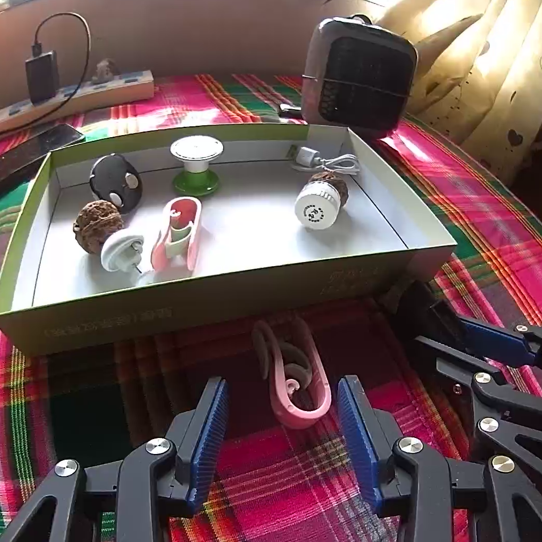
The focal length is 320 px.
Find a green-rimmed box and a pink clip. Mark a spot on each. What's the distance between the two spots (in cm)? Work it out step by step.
Green-rimmed box: pixel (266, 253), depth ≈ 18.3 cm
Pink clip: pixel (297, 366), depth ≈ 13.2 cm
Offset in the image plane ≈ 5.7 cm
Depth offset = 18.3 − 13.2 = 5.1 cm
Distance = √(offset in the image plane² + depth offset²) = √(5.7² + 5.1²) = 7.6 cm
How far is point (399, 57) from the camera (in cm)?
23.9
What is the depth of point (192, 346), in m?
0.142
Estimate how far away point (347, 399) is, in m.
0.102
